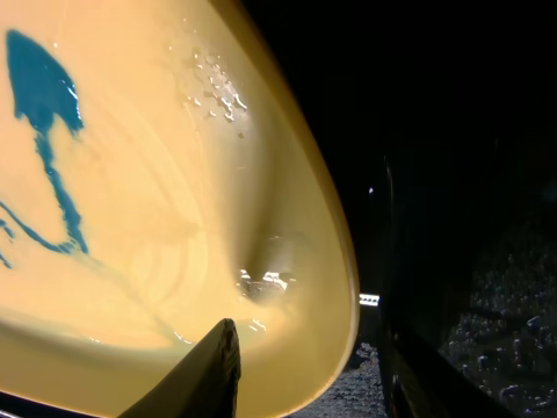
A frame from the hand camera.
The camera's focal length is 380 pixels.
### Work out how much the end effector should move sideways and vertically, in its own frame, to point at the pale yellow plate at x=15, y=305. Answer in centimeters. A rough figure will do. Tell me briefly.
You'd move 11 centimetres to the left and 2 centimetres down.

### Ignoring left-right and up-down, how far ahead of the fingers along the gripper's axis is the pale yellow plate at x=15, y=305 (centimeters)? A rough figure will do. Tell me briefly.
I'd say 4 centimetres.

